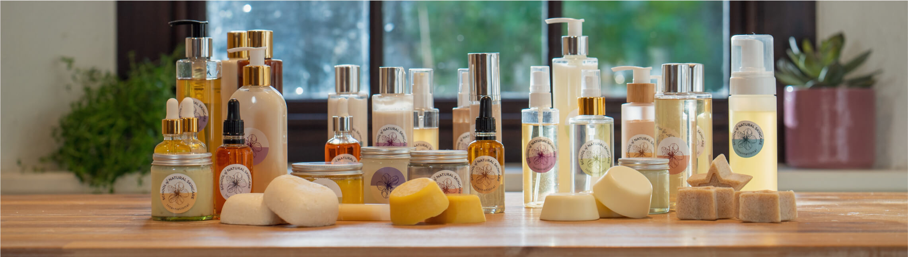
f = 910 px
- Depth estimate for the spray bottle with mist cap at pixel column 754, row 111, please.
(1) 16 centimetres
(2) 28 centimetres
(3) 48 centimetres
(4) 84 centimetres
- 4
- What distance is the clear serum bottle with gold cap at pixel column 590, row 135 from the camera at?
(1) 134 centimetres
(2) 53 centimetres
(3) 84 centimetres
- 3
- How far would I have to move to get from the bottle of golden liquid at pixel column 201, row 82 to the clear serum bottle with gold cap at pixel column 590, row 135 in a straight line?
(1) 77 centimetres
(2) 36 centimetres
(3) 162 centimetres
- 2
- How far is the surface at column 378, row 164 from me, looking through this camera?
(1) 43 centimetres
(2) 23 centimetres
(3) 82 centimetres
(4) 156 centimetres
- 3
